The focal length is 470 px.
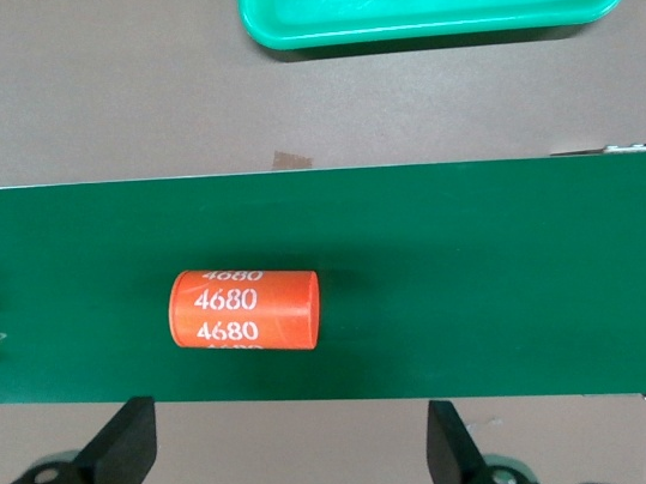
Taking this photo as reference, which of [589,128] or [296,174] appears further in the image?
[589,128]

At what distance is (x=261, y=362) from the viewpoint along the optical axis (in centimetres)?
30.1

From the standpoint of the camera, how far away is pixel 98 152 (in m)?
0.360

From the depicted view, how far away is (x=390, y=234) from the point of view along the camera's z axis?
0.925ft

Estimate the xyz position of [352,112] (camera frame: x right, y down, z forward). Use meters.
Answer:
(0.022, -0.095, 0.340)

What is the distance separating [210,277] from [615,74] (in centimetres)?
30.9

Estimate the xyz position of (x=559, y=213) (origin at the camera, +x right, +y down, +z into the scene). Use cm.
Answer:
(14.0, -1.7, 27.2)

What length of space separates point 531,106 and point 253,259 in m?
0.225

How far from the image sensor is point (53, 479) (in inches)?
4.09

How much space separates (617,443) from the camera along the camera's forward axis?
1.198 ft

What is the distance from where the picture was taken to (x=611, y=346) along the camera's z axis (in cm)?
28.2

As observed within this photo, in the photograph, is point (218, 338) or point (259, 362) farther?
point (259, 362)

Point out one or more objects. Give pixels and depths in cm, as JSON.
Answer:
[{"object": "orange cylinder", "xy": [246, 308], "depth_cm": 24.9}]

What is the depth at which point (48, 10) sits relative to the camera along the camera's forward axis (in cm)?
34.5

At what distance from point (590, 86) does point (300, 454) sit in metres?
0.362

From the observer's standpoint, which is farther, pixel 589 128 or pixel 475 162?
pixel 589 128

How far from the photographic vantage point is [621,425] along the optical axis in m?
0.363

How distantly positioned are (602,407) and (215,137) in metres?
0.369
